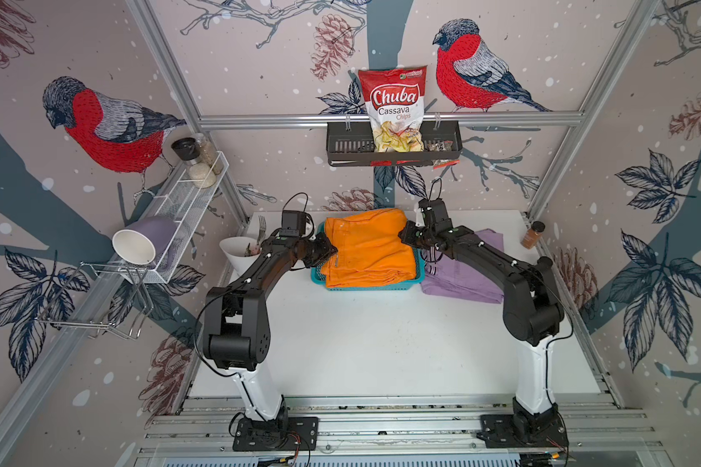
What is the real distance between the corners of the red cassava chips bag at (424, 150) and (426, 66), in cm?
21.8
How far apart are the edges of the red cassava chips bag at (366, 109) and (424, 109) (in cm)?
15.9
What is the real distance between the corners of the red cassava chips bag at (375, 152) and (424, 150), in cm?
14.3
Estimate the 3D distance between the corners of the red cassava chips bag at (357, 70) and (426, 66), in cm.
18.4
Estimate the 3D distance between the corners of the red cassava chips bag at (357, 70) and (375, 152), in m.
0.217
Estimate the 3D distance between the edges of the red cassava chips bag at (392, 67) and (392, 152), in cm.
21.7
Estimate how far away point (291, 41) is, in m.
0.814
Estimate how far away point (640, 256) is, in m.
0.776
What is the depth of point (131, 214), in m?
0.732
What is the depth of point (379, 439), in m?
0.742
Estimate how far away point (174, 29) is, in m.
0.774
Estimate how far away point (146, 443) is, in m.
0.742
